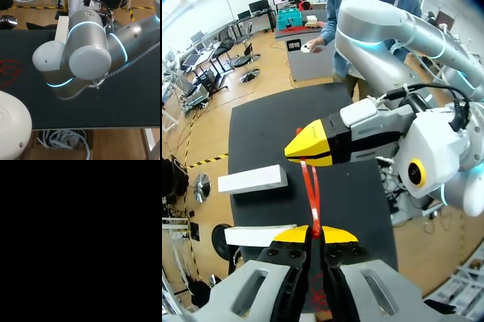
(1) What's the depth of pixel (393, 240) in this frame?
Solution: 19.7 in
(2) Which one is closer to the lens, pixel (352, 107) or pixel (226, 116), in this image?
Solution: pixel (352, 107)
(3) From the camera, how far is pixel (333, 133)?
Solution: 4.8 in
(4) Checking: how far is pixel (379, 216) from my camera right now?
Solution: 21.2 in
(5) Tell me how far it is between pixel (333, 133) and pixel (352, 107).
Solution: 1.2 in
(6) the camera and pixel (403, 159) less than 9 in apart? Write 1 for yes and 0 for no.
Solution: 1
(7) How far from pixel (403, 159) is pixel (393, 240)?
Solution: 21.7 in
(8) Estimate depth: pixel (323, 99).
Solution: 28.0 in
